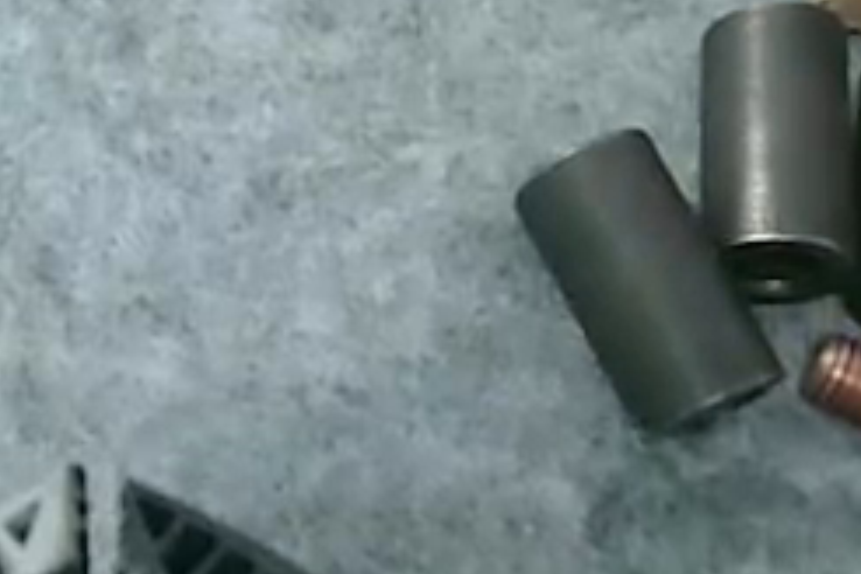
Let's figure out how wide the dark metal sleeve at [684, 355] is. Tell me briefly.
Side to side, the width of the dark metal sleeve at [684, 355] is about 16 mm.
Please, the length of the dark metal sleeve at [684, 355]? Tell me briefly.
The span of the dark metal sleeve at [684, 355] along its longest direction is 31 mm.
